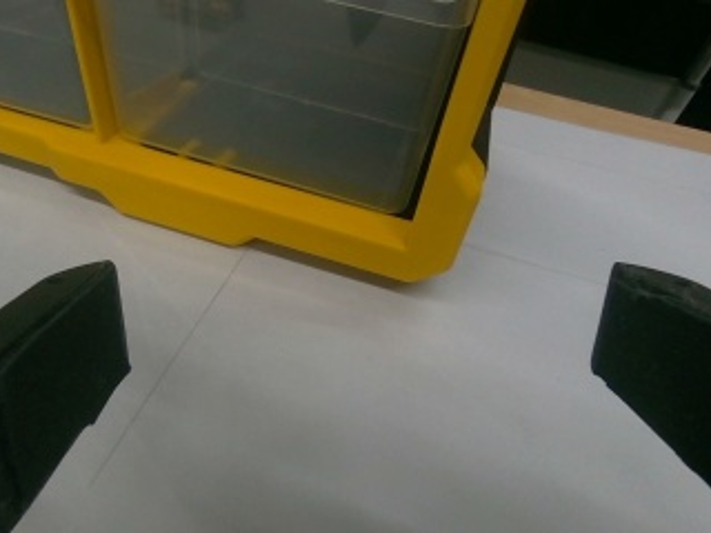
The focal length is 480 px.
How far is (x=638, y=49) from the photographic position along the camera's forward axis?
1.276m

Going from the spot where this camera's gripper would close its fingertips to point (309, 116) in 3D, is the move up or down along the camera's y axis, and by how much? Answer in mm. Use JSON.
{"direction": "up", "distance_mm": 54}

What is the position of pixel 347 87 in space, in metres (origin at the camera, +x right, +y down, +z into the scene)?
(-0.003, -0.053, 0.143)

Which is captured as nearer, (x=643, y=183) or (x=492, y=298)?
(x=492, y=298)

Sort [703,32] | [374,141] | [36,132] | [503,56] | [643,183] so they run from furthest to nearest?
[703,32]
[643,183]
[36,132]
[374,141]
[503,56]

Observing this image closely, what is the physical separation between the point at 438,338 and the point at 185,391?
0.085 metres

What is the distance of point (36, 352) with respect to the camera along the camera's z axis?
0.058 metres

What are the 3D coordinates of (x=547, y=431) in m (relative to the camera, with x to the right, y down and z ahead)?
(0.058, 0.050, 0.150)

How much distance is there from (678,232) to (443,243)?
15.2cm

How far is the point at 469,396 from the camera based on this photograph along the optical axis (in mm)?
154

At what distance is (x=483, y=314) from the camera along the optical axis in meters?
0.180

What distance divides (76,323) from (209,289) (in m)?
0.100

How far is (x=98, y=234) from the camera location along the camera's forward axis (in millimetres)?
177

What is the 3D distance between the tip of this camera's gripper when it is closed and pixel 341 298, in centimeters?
6.1

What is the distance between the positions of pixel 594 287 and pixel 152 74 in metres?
0.184

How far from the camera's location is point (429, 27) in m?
0.125

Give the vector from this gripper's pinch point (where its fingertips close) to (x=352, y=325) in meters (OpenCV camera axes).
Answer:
(-0.002, 0.014, 0.053)

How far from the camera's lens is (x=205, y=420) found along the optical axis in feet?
0.438

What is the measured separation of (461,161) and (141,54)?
108 millimetres

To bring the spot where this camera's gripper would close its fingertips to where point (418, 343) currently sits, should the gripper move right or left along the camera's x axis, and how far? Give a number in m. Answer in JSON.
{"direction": "right", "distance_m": 0.021}

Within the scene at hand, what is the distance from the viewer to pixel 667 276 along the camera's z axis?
8.7 cm

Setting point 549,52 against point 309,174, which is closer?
point 309,174

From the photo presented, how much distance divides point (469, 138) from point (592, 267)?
0.108 meters

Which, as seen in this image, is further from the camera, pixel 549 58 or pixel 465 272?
pixel 549 58

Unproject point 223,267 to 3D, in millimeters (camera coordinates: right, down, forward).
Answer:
(-49, 0, 175)

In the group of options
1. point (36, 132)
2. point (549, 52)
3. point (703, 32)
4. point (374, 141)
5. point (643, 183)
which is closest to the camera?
point (374, 141)

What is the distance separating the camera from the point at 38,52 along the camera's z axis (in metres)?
0.160
